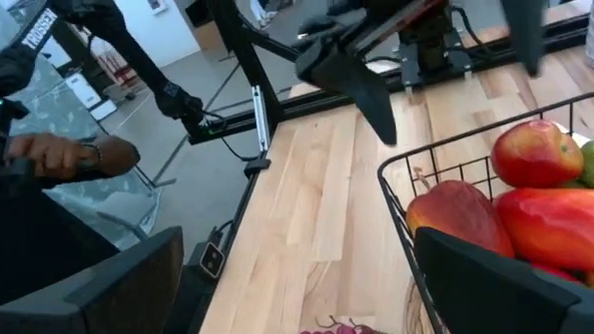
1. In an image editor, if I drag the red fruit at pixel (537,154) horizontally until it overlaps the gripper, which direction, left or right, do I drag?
Left
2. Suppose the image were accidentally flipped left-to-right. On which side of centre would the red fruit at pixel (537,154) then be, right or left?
Left
